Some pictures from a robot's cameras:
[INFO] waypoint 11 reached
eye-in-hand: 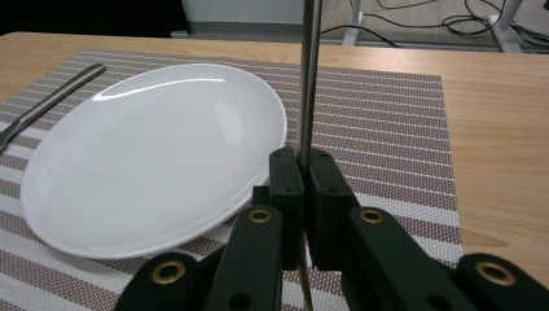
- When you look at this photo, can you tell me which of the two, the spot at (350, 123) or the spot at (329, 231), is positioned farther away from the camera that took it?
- The spot at (350, 123).
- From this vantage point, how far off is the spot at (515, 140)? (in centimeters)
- 20.6 cm.
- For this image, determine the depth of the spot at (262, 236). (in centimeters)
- 6.2 cm.
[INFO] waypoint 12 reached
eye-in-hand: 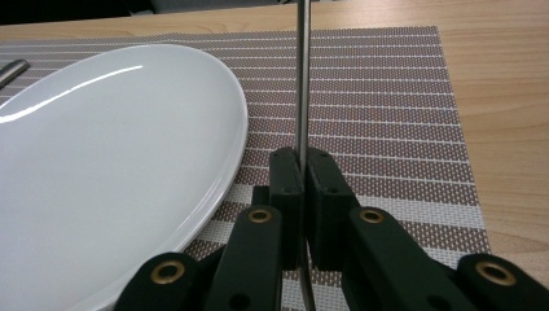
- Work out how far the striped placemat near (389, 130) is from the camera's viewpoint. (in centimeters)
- 16.4 cm.
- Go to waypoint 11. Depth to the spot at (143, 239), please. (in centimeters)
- 16.9 cm.
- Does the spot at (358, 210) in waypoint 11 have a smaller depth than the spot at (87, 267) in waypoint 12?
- Yes.
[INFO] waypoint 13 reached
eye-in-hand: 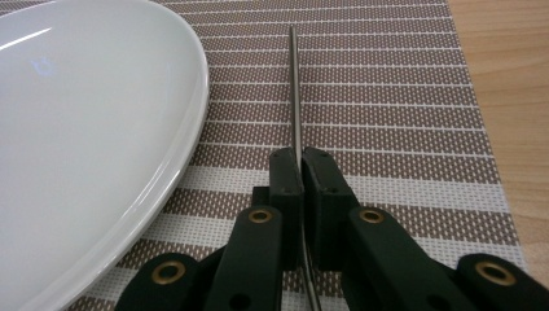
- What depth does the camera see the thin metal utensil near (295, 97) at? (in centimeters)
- 13.2 cm.
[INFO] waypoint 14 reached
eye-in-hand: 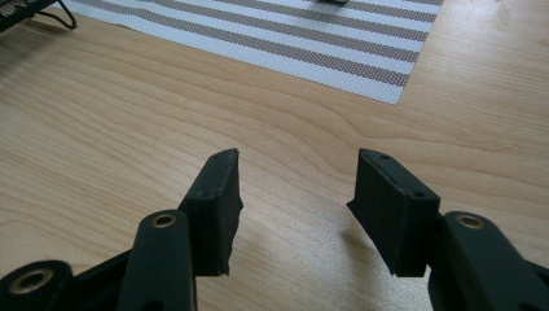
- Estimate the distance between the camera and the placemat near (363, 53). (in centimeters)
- 17.9 cm.
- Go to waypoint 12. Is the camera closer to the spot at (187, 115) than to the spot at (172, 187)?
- No.
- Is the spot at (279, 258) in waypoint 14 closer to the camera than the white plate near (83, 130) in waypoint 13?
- Yes.
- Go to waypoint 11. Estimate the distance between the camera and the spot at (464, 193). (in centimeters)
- 18.1 cm.
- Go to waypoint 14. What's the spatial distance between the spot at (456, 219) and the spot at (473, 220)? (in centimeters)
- 0.4 cm.
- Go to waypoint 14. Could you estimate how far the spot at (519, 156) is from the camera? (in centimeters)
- 12.8 cm.
